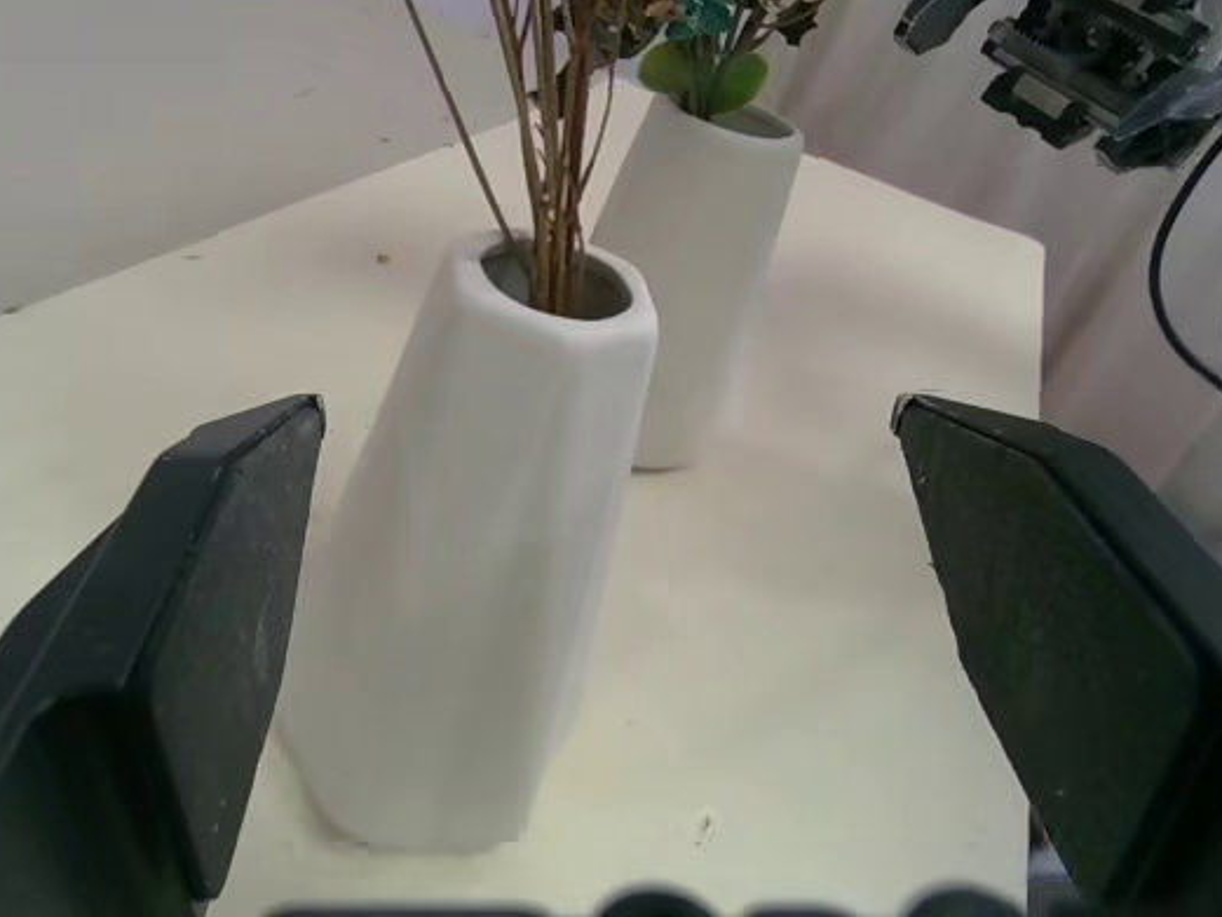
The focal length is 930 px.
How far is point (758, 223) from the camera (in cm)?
32.5
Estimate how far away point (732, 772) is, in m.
0.264
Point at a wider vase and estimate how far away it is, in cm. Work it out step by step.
Pixel: (453, 578)
Edge pixels: (335, 516), (603, 575)
Apparent span = √((603 - 335)² + (575 - 516)²) = 274 px
True span ≈ 6.0 cm
Depth = focal length · true span / apparent span = 930 · 6.0 / 274 = 20.4 cm
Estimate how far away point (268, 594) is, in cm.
8.3
